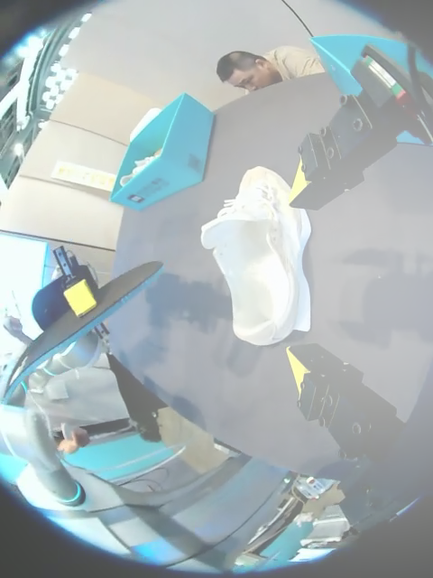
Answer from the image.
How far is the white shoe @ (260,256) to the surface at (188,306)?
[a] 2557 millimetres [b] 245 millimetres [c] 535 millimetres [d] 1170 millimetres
b
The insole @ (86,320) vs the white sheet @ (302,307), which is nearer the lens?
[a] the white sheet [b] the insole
b
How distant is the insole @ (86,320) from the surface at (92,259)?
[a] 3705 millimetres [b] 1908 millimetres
b
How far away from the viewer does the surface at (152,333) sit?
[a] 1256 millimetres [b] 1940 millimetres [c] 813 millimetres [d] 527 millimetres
d
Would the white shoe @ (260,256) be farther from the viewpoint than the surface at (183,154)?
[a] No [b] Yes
a
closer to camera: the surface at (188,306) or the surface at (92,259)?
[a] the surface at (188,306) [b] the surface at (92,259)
a
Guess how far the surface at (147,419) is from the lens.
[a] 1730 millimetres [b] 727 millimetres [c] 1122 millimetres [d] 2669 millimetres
a
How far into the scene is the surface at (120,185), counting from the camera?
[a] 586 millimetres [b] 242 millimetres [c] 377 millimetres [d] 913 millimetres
a
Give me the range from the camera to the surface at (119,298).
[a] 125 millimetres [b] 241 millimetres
a
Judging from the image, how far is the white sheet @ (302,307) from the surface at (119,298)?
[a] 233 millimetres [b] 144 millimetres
a
